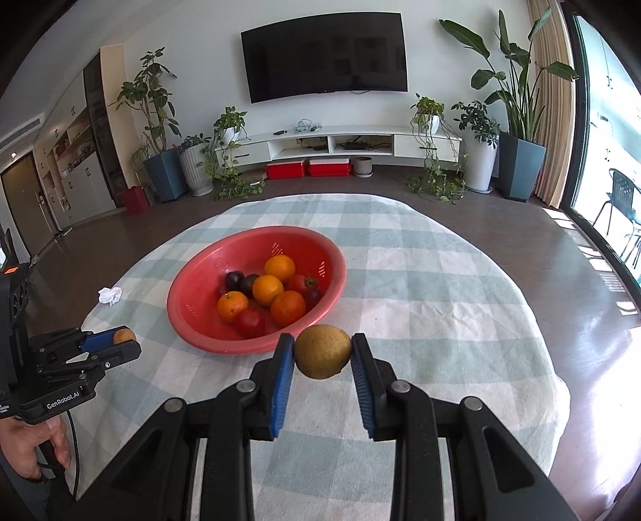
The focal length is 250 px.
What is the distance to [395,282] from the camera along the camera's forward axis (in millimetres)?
299

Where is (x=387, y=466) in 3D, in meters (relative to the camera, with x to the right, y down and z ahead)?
(0.051, 0.146, 0.145)

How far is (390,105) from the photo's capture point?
5.401 feet

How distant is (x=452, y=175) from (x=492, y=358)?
6.611 ft

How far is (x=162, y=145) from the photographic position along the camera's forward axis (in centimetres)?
192.6

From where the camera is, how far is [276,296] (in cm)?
26.9

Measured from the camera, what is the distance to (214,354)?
242 mm

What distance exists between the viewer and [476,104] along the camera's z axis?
4.148ft

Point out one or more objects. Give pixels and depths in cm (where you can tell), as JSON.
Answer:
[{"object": "round yellow-brown fruit", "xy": [323, 352], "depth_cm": 11.0}, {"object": "tissue", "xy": [109, 295]}, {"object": "round table", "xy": [441, 281], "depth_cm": 29.3}]

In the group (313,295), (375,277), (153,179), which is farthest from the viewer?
(153,179)

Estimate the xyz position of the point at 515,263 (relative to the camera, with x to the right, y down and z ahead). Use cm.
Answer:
(103.6, -8.2, 100.7)

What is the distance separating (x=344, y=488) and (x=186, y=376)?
0.19 metres

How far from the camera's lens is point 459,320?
24.2 centimetres

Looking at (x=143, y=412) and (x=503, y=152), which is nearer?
(x=143, y=412)

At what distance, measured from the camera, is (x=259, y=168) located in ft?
6.85

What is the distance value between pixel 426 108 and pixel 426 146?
1.029 ft

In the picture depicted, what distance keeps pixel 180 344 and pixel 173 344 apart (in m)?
0.01

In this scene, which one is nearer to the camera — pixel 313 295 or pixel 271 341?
pixel 271 341
